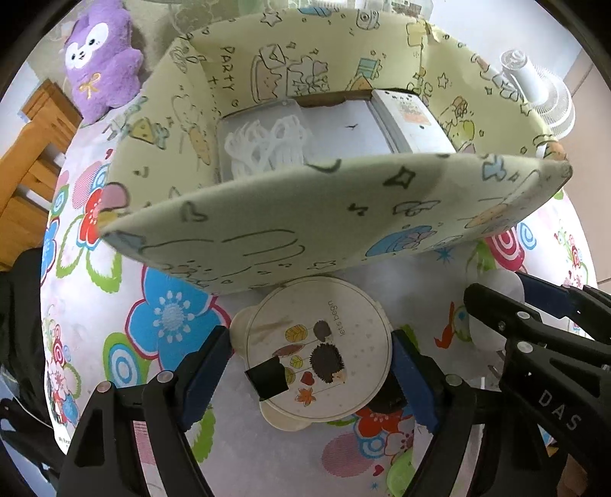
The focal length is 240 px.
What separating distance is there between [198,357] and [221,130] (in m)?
0.153

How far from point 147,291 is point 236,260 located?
11.2 centimetres

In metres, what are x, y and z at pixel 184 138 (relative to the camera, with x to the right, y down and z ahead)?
(-0.057, -0.060, 0.086)

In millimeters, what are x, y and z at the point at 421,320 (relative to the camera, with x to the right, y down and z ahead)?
(72, 33, 133)

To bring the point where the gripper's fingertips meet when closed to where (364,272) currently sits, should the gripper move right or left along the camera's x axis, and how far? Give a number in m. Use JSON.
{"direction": "right", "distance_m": 0.035}

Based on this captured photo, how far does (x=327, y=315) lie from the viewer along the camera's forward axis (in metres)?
0.115

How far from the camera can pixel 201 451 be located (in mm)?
111

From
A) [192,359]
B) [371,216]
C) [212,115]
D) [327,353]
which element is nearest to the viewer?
[371,216]

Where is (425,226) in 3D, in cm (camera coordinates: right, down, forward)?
(4.4, -1.5, 7.8)

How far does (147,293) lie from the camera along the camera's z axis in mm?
138

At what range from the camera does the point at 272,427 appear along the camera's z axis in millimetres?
117

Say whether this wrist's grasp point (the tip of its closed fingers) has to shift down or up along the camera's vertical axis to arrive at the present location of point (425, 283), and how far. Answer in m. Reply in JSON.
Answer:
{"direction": "up", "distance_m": 0.024}

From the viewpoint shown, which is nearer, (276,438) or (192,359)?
(192,359)

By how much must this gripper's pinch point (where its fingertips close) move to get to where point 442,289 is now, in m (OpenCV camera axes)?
(0.089, -0.019, 0.007)

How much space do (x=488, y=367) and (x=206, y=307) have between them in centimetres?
20.2

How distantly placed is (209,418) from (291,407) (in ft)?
0.210

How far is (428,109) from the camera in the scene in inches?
5.76

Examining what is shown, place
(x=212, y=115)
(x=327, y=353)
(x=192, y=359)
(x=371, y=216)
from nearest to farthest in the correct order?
(x=371, y=216)
(x=192, y=359)
(x=327, y=353)
(x=212, y=115)

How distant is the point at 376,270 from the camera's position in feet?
0.462

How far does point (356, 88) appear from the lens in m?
0.152

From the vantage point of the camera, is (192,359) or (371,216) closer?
(371,216)

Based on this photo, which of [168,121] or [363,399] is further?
[363,399]

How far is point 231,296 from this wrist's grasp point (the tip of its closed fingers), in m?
0.050

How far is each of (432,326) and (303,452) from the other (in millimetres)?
115

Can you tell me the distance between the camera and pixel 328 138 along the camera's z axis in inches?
6.22

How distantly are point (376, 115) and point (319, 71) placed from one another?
0.201 feet

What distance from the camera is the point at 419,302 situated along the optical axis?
136mm
